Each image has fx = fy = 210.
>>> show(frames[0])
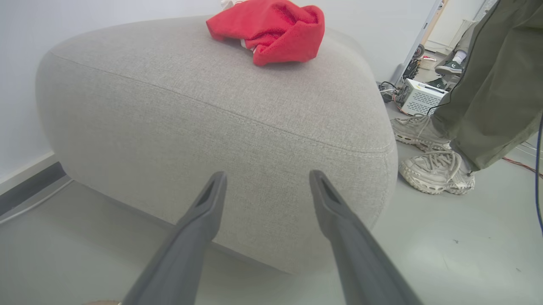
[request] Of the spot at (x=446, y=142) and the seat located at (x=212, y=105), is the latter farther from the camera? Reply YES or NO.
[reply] NO
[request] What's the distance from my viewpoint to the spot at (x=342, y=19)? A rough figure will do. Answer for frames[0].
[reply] about 126 cm
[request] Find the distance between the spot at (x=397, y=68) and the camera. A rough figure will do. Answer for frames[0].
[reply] about 136 cm
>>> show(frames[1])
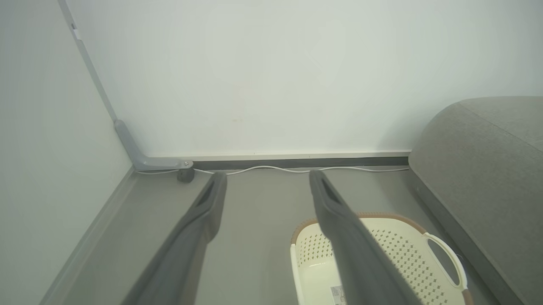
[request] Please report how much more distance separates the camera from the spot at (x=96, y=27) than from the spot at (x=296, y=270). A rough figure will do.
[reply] about 16 cm
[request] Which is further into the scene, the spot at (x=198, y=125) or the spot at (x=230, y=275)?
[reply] the spot at (x=198, y=125)
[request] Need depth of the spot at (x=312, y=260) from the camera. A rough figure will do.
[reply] about 53 cm
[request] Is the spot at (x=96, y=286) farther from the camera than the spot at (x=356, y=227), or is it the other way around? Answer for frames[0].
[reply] the spot at (x=96, y=286)
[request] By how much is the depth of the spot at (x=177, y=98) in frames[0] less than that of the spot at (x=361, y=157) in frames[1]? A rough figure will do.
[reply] 59 cm
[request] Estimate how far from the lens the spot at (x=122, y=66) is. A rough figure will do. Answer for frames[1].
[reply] about 59 cm
